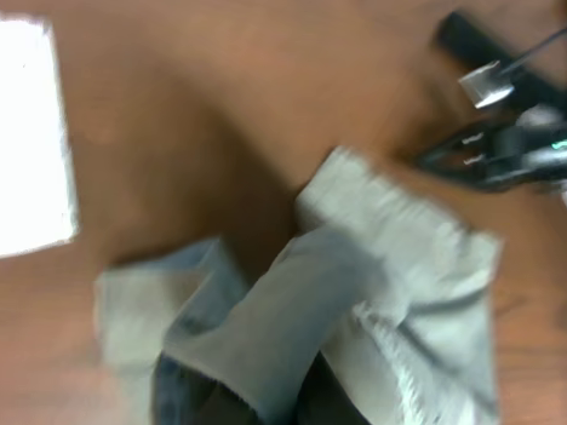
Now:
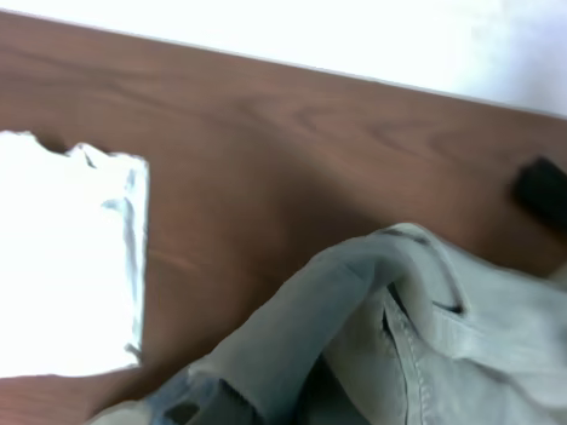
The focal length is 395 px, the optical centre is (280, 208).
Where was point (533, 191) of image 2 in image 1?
[453, 43]
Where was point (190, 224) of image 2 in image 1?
[108, 95]
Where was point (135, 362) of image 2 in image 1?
[67, 235]
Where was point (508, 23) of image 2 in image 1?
out of view
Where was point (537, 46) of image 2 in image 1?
out of view
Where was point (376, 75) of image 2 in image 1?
out of view
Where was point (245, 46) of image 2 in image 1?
out of view
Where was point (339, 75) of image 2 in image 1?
out of view
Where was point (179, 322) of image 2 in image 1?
[112, 193]
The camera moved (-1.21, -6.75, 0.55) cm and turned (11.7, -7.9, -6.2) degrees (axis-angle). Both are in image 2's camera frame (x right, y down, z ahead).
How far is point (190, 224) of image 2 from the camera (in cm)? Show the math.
Match in image 1: (108, 95)
Lens distortion: small
Corrected for the turn = (108, 95) rotated by (-11.7, 7.9, 6.2) degrees = (182, 168)
Parallax in y = 168 − 224 = -56 px
Pixels from centre = 168 − 208 = -40 px
Depth = (focal length × move down − pixels from centre × move ahead) / parallax = (395 × (-6.75) − (-40) × 0.55) / (-56) = (-2666.25 − (-22)) / (-56) = -2644.25 / (-56) = 47.2 cm
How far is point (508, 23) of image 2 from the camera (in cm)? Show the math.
Match in image 1: out of view, so can't triangulate
Depth ≈ 51.5 cm
